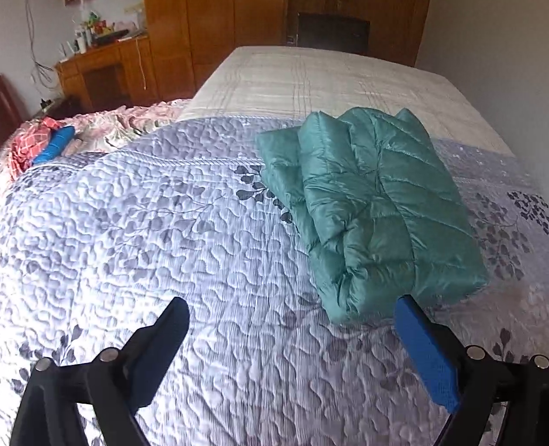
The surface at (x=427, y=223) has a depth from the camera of 17.2 cm.
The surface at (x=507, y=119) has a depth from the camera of 96.5 cm.
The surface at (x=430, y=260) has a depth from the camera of 15.5 cm.
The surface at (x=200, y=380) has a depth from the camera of 16.9 cm.
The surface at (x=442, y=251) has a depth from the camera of 16.2 cm.
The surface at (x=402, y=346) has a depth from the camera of 18.6 cm.
